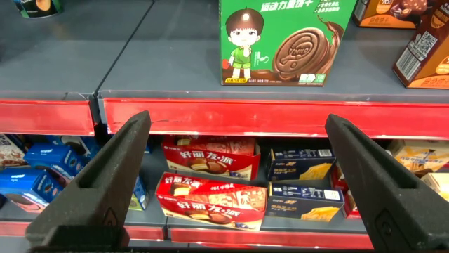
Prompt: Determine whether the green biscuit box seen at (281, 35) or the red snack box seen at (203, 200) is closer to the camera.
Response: The green biscuit box

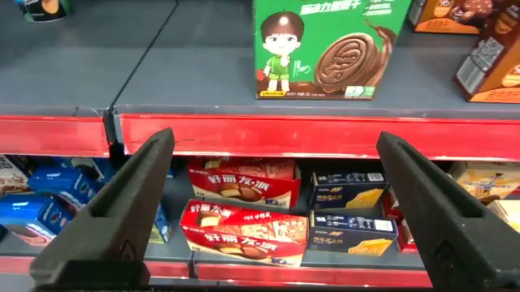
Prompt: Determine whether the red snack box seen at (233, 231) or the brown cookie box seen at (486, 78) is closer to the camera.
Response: The brown cookie box

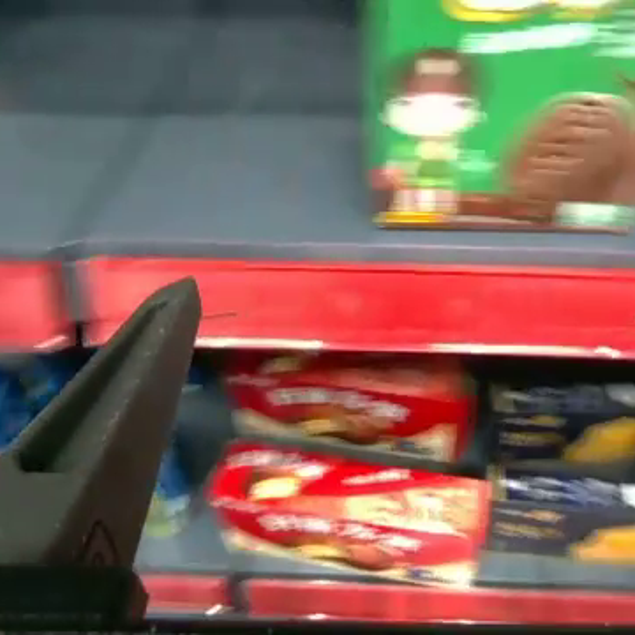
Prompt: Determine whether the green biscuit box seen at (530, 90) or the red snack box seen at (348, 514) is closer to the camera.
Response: The green biscuit box

